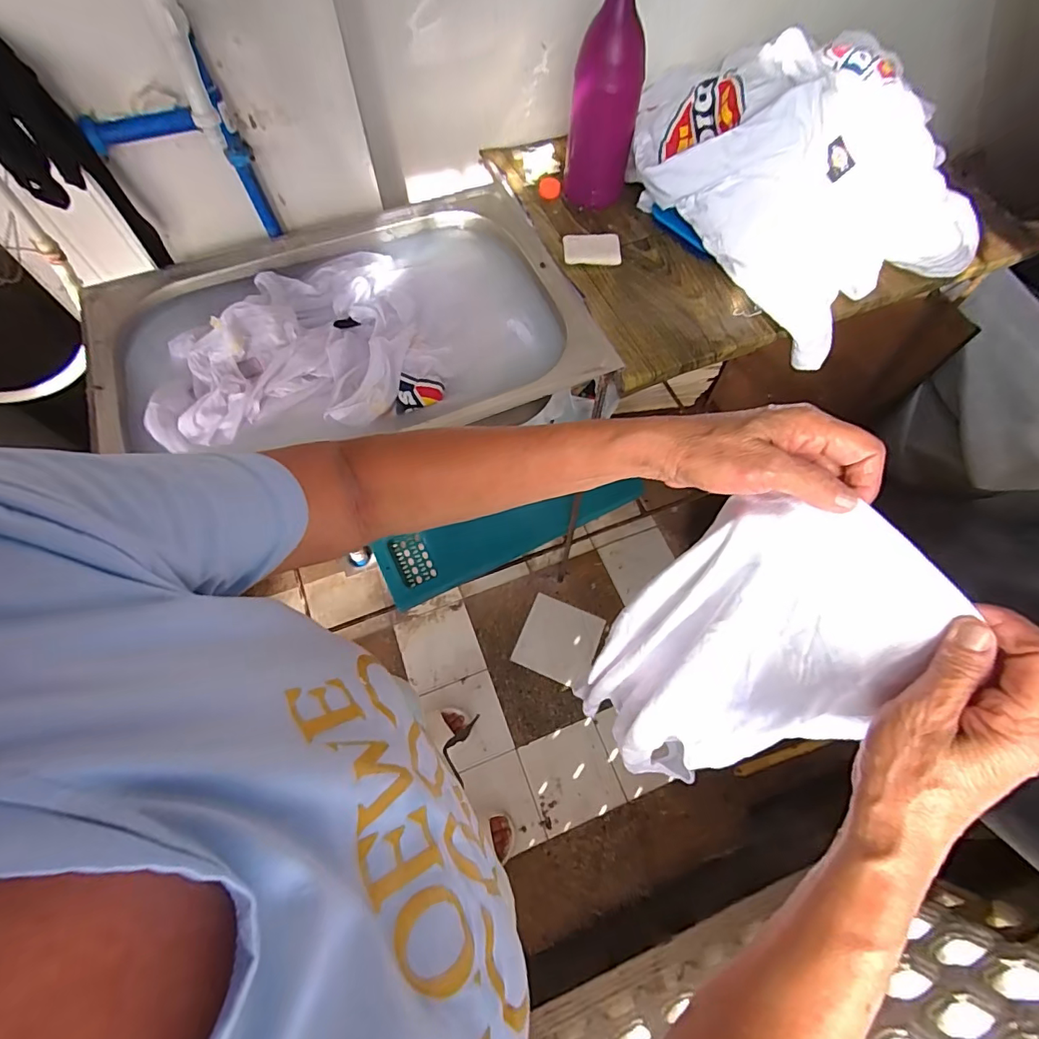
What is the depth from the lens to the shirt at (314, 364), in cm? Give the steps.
Opposite edges: (145, 411), (440, 350)
Physical size parallel to the image plane ≈ 38.3 cm
Size in pixels = √((440 − 145)² + (411 − 350)²) = 301 px
Focal length ≈ 480 px
Depth = focal length × physical size / size in pixels = 480 × 38.3 / 301 = 61.1 cm
